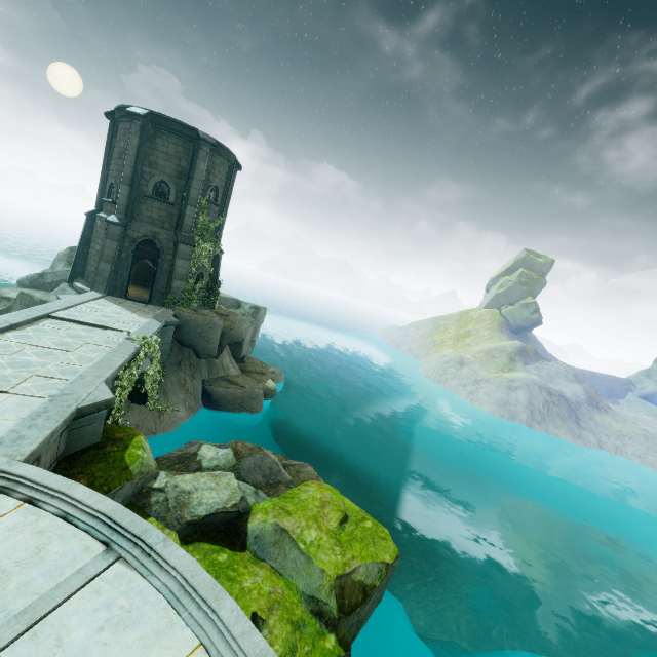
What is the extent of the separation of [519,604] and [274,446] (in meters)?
18.1

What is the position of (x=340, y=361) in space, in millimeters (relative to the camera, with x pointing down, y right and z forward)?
(6233, 2206, 61375)

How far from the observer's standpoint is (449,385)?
41938 mm

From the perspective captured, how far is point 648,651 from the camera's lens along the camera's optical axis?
1634 centimetres

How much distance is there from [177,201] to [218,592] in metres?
19.0

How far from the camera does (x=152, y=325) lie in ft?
46.5

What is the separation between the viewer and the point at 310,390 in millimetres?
41281

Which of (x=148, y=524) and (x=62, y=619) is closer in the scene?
(x=62, y=619)

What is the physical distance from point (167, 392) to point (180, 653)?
50.2 feet

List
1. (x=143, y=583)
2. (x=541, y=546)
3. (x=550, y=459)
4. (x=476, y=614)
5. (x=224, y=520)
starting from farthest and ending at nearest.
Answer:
(x=550, y=459) > (x=541, y=546) > (x=476, y=614) > (x=224, y=520) > (x=143, y=583)

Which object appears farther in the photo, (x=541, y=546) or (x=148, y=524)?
(x=541, y=546)

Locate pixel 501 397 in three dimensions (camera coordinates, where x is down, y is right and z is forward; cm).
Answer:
(798, 1993, 3784)

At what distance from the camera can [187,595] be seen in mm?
3924

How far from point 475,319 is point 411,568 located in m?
50.6

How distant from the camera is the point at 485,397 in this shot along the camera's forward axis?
38344 millimetres

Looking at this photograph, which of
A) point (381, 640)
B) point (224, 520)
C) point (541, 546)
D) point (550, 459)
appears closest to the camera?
point (224, 520)

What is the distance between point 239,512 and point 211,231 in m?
17.2

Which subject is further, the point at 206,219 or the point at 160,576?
the point at 206,219

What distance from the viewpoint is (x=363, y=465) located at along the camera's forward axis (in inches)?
1302

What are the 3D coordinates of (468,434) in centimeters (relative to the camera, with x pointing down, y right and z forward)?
(1086, 1432, 3356)

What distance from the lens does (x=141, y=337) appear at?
12336mm

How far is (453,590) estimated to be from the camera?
1777 cm

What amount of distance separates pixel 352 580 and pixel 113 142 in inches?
920
